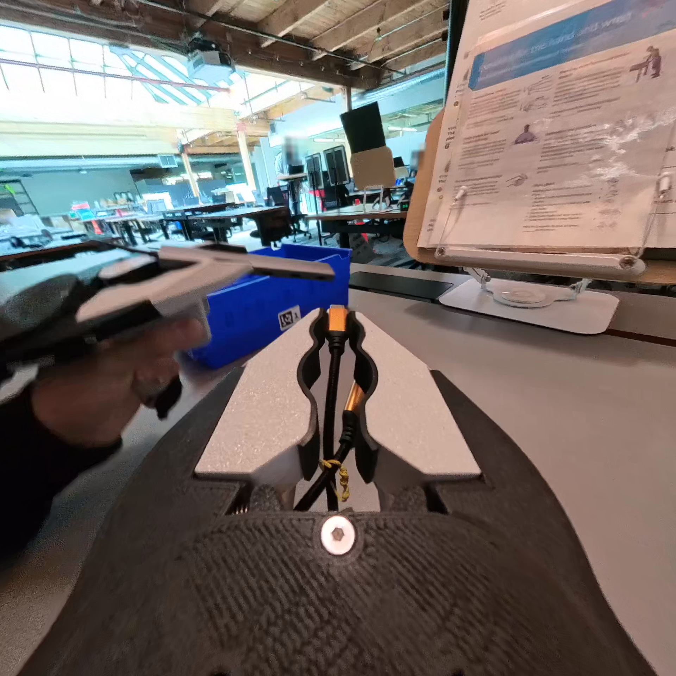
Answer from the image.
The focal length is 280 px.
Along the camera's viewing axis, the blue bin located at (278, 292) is 41 cm out.
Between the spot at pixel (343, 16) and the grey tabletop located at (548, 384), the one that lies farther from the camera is the spot at pixel (343, 16).
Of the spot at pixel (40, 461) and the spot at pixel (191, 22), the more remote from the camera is the spot at pixel (191, 22).
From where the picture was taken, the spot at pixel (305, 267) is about 22 cm away.
